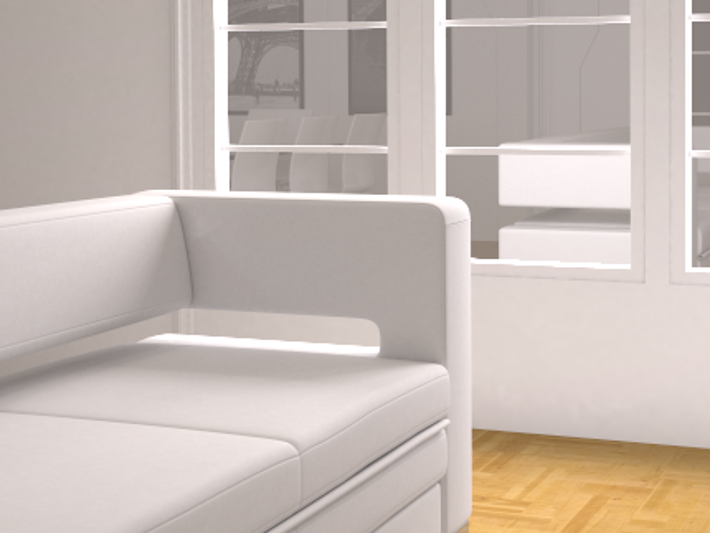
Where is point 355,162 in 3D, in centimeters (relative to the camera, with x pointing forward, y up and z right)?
(484, 35, 0)

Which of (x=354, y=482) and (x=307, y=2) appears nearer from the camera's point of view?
(x=354, y=482)

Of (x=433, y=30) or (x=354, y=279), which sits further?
(x=433, y=30)

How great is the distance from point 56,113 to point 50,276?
2.46 metres

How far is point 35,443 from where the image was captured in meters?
2.42

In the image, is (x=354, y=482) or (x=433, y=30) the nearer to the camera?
(x=354, y=482)

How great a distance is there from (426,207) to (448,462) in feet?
1.82

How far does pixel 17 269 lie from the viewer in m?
2.79

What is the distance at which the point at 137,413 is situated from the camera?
8.67ft

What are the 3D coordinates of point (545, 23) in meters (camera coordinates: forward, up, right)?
(4.53, 0.76, 0.60)

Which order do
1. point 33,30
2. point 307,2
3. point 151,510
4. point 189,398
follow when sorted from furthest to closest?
point 33,30 > point 307,2 > point 189,398 > point 151,510

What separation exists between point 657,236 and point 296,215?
1576 millimetres

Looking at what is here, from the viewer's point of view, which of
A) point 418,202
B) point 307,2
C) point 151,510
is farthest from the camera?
point 307,2

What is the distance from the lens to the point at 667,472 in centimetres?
418

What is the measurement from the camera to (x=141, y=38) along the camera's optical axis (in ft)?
16.6

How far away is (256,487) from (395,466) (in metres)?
0.62

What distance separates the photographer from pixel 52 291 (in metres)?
2.88

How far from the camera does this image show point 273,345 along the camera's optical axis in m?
3.41

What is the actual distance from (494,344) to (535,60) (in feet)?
2.98

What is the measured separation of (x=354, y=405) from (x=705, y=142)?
207 cm

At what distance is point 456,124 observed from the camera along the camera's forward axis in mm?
4689

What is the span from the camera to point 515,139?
4614 millimetres

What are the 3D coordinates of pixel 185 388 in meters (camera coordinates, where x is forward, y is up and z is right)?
(2.83, -0.23, -0.32)
